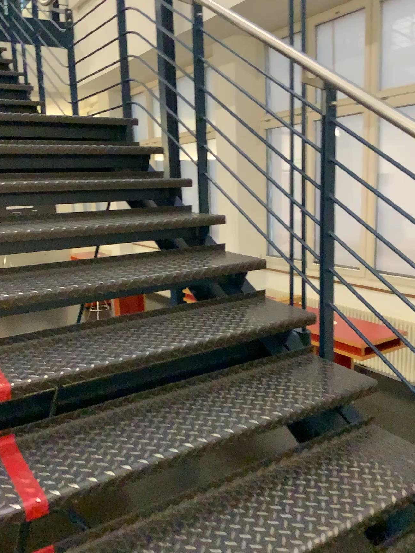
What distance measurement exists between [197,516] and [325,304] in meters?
0.90

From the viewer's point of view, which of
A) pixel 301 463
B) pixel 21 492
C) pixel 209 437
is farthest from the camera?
pixel 301 463

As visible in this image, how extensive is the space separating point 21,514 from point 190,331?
77 centimetres

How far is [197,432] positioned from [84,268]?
0.79m

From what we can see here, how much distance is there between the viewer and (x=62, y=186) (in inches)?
88.3

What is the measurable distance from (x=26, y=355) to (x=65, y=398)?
20 centimetres

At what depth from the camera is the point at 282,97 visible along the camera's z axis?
2061 millimetres

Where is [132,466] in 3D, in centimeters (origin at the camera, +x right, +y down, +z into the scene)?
(-19, 47, 127)

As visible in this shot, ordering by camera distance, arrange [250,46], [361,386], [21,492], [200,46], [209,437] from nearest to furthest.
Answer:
[21,492] → [209,437] → [361,386] → [250,46] → [200,46]

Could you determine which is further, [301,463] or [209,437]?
[301,463]

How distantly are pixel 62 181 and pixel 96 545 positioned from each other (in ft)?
5.06

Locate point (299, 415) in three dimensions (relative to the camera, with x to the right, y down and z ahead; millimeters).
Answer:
(287, 437, 1611)

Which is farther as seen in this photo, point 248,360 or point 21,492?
point 248,360

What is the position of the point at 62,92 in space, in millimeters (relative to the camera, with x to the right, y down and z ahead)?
(-1137, -1445, 4018)

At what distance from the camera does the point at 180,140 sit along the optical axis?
262 cm

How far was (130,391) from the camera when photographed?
170cm

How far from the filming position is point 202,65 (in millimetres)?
2483

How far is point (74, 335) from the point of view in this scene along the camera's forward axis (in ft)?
5.41

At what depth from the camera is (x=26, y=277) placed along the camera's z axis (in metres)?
1.75

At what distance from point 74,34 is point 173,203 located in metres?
2.19

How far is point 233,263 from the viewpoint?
2.11 m

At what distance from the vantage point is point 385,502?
54.5 inches

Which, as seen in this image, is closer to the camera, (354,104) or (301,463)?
(301,463)
